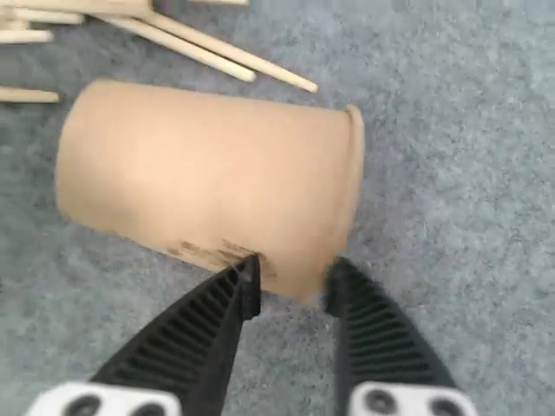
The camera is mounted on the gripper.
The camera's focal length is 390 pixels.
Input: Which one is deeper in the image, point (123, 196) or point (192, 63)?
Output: point (192, 63)
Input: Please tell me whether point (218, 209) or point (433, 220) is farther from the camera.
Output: point (433, 220)
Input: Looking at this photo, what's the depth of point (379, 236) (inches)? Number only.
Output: 7.7
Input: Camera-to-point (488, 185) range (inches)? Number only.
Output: 8.6
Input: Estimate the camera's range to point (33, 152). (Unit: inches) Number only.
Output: 6.2
